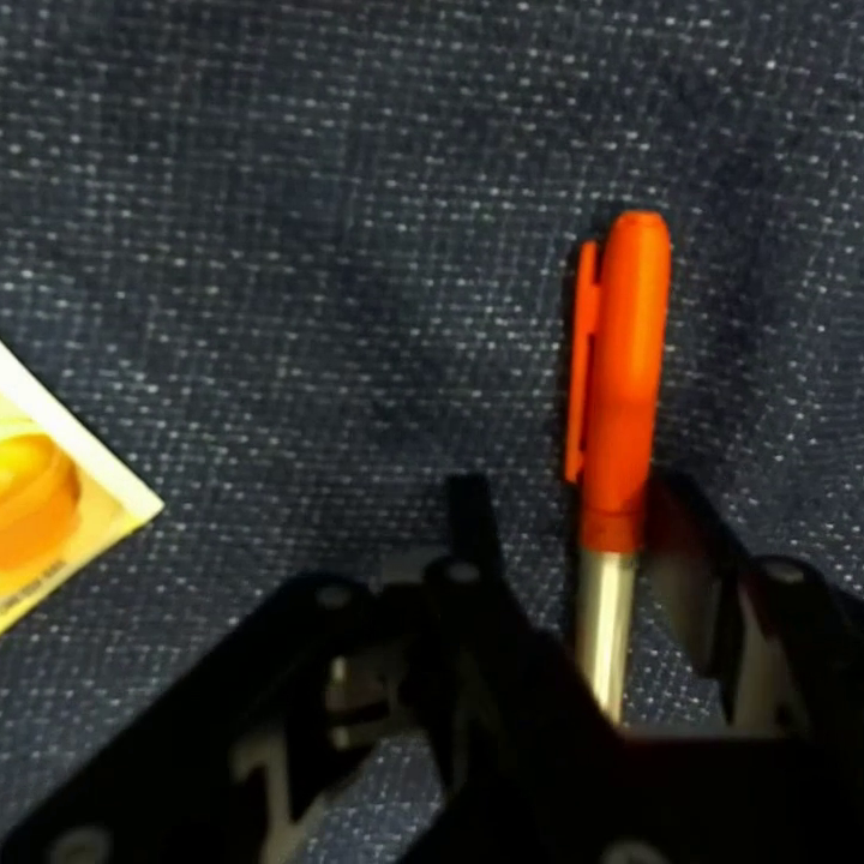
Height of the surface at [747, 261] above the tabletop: 0.0 in
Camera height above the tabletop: 6.1 in
